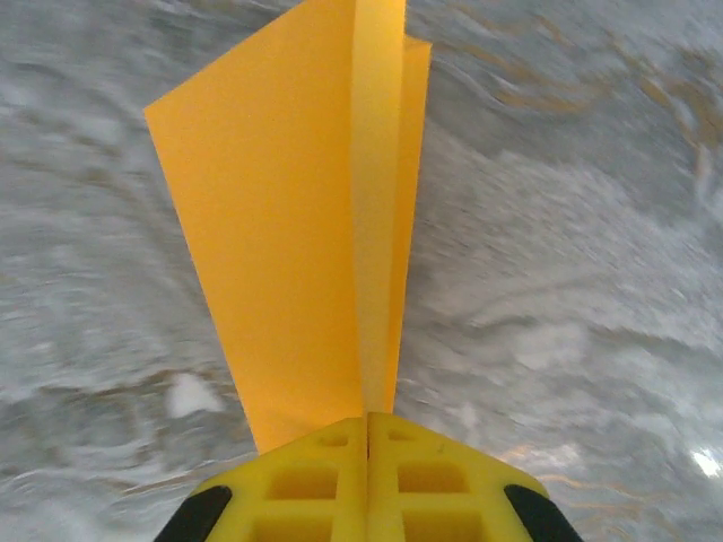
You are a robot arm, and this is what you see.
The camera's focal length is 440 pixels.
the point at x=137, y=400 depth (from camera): 0.174 metres
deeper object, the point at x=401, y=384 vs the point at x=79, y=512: the point at x=79, y=512
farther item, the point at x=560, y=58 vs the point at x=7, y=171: the point at x=7, y=171
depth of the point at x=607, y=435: 0.149 metres
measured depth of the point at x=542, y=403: 0.151 metres
